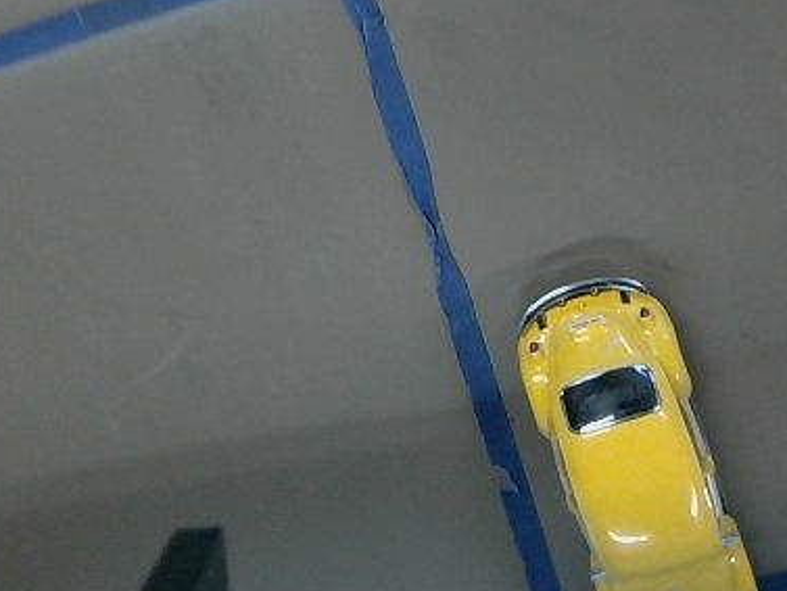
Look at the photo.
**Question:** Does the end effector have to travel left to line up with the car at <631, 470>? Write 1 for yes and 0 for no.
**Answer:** 0

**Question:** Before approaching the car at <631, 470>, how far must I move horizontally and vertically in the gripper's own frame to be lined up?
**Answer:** 4.0 cm right; 3.1 cm down

